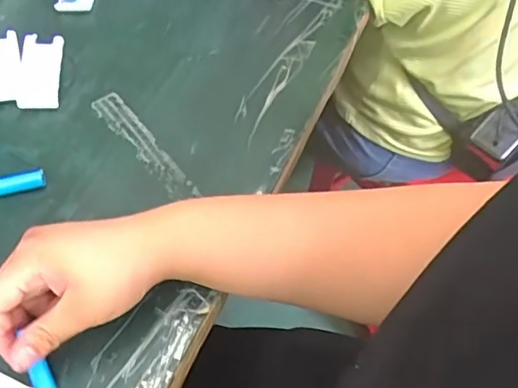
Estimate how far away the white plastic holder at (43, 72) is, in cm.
58.3
